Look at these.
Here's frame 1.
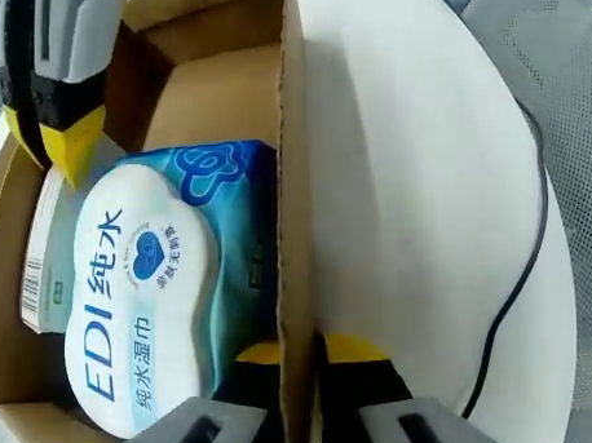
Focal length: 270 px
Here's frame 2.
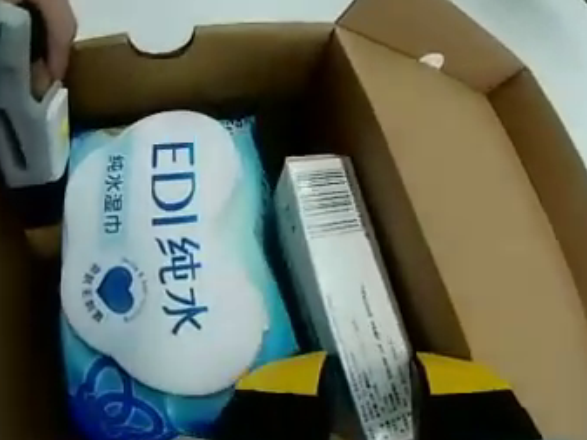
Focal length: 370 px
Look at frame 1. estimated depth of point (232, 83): 18.5 cm
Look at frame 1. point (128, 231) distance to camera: 8.4 cm
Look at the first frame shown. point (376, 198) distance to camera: 14.0 cm
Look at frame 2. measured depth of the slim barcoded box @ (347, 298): 12.1 cm
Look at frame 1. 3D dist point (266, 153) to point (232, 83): 11.7 cm
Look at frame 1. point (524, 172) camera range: 13.0 cm
